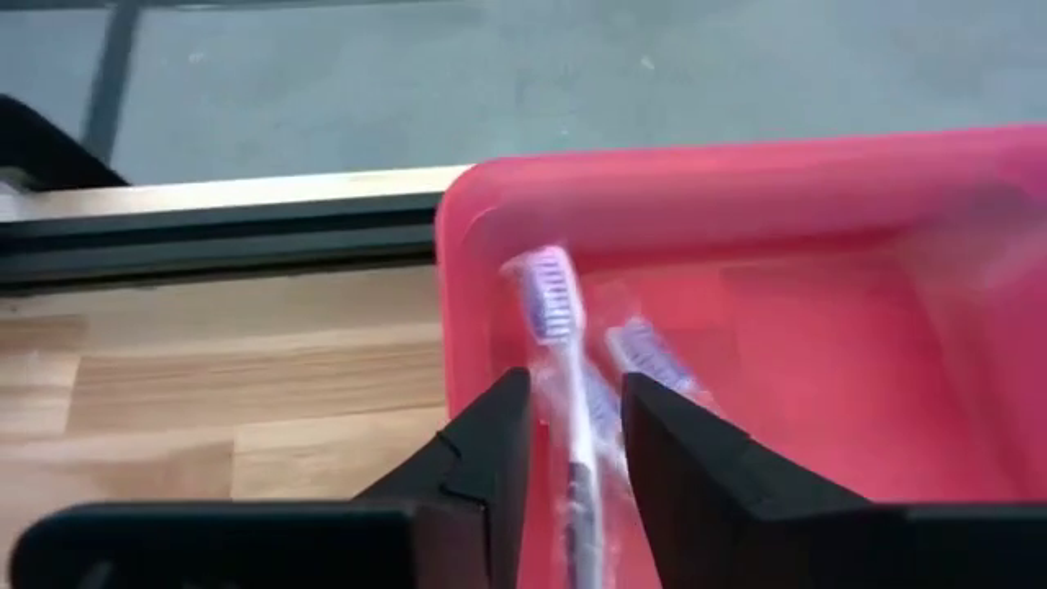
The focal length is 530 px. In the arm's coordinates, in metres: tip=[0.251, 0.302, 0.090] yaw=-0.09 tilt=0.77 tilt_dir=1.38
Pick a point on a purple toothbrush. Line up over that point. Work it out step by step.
Purple toothbrush: at (557, 300)
Spot straight below the gripper: (541, 441)
Error right in the image ≈ 0.002 m
Error up in the image ≈ 0.037 m
Image right, in the arm's axes = (cos(yaw), sin(yaw)) = (cos(-0.09), sin(-0.09)) = (0.996, -0.090)
Image up, in the arm's axes = (-sin(yaw), cos(yaw)) = (0.090, 0.996)
Move = error right × image right + error up × image up = 0.002 × (0.996, -0.090) + 0.037 × (0.090, 0.996) = (0.005, 0.037) m
Goal = tip + move = (0.251, 0.302) + (0.005, 0.037) = (0.256, 0.339) m
Length of the move = √(0.005² + 0.037²) = 0.037 m
Lined up already (within 0.02 m)? 0.037 ≥ 0.02, so no
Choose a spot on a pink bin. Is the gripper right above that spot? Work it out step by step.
Pink bin: at (786, 215)
Spot straight below the gripper: (541, 441)
Error right in the image ≈ 0.082 m
Error up in the image ≈ 0.072 m
Image right, in the arm's axes = (cos(yaw), sin(yaw)) = (cos(-0.09), sin(-0.09)) = (0.996, -0.090)
Image up, in the arm's axes = (-sin(yaw), cos(yaw)) = (0.090, 0.996)
Move = error right × image right + error up × image up = 0.082 × (0.996, -0.090) + 0.072 × (0.090, 0.996) = (0.088, 0.064) m
Goal = tip + move = (0.251, 0.302) + (0.088, 0.064) = (0.339, 0.366) m
Length of the move = √(0.088² + 0.064²) = 0.109 m
Lined up (within 0.02 m)? 0.109 ≥ 0.02, so no
